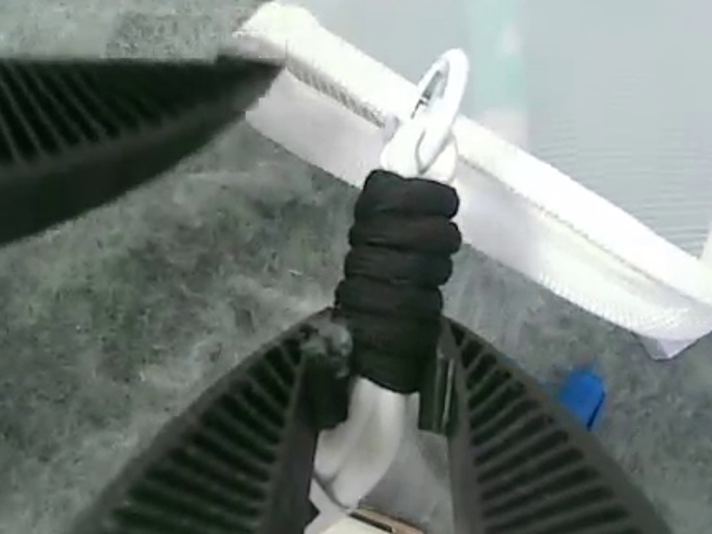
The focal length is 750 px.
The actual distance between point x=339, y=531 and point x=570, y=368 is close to 3 inches.
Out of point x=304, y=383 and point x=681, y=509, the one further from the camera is point x=681, y=509.
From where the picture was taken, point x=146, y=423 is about 10 inches away.
